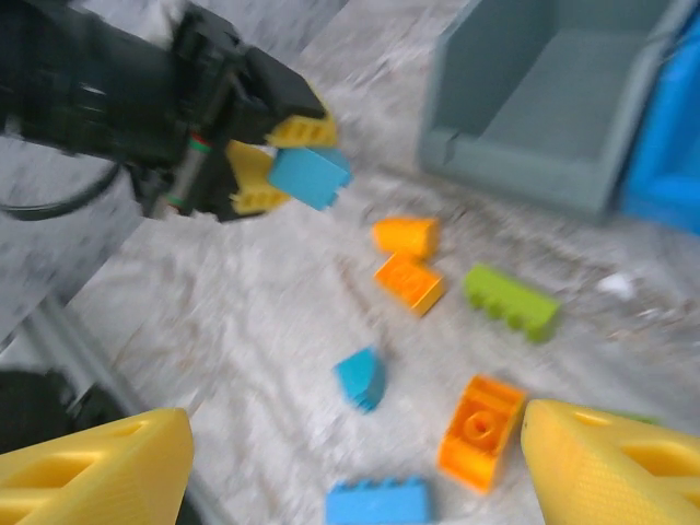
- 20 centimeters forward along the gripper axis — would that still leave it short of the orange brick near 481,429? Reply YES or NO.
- NO
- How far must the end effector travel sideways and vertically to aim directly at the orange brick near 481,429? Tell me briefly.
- Roughly 7.5 centimeters right and 12.1 centimeters down.
